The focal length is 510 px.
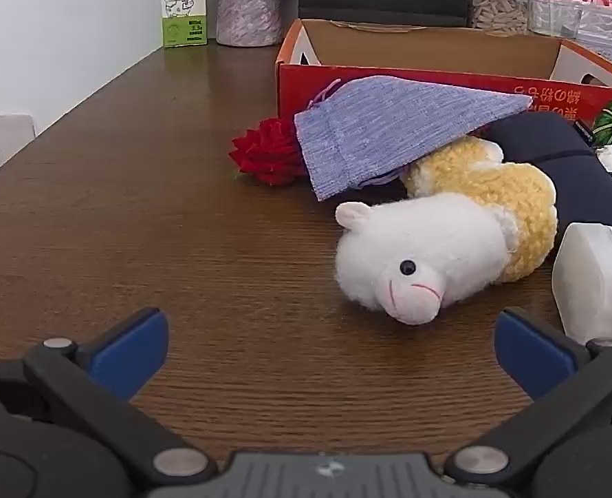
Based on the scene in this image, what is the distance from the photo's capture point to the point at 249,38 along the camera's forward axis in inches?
29.50

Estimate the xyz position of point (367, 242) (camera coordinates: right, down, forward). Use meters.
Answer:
(0.027, -0.003, 0.229)

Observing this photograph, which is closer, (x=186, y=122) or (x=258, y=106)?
(x=186, y=122)

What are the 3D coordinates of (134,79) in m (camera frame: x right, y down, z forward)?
(-0.221, -0.210, 0.603)

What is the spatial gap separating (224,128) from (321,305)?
0.256 meters

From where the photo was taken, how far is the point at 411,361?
221 mm

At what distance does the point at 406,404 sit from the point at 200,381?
0.282 feet

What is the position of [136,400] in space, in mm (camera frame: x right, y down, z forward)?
(-70, 64, 200)

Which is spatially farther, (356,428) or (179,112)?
(179,112)

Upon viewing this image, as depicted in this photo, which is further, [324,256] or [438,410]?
[324,256]

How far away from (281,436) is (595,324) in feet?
0.461

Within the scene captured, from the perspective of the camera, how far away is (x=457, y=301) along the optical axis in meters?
0.234

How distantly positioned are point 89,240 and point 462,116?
239 mm

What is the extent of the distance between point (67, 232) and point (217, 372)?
15.9 centimetres

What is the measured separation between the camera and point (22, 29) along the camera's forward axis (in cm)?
85.8

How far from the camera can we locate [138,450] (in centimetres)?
6.6

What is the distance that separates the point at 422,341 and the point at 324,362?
0.154 ft

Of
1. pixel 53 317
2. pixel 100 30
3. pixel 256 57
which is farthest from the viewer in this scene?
pixel 100 30

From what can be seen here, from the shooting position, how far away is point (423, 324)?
219 millimetres

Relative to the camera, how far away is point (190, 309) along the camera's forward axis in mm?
250

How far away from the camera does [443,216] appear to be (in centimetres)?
22.9

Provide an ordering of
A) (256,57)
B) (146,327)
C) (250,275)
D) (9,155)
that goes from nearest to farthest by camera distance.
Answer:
(146,327), (250,275), (256,57), (9,155)

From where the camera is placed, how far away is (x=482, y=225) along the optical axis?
0.745 ft
